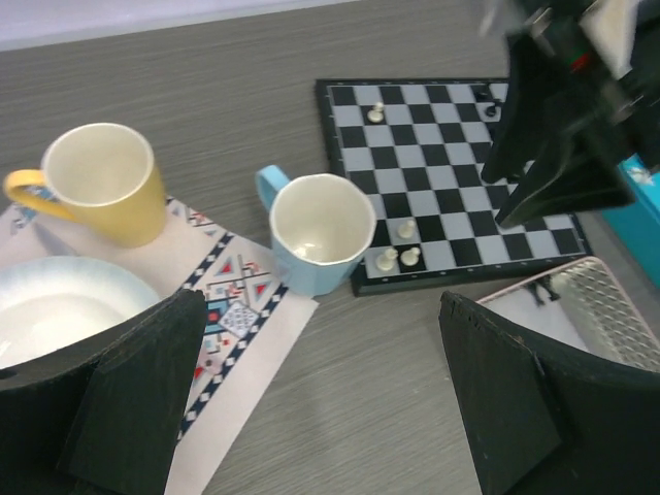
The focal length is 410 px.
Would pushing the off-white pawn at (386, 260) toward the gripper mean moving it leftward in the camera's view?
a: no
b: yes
b: yes
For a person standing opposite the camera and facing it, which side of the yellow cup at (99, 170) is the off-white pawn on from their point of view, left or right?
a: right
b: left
b: left
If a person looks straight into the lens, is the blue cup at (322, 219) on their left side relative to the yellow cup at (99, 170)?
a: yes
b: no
a: yes
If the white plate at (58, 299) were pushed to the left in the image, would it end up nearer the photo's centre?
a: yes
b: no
b: no
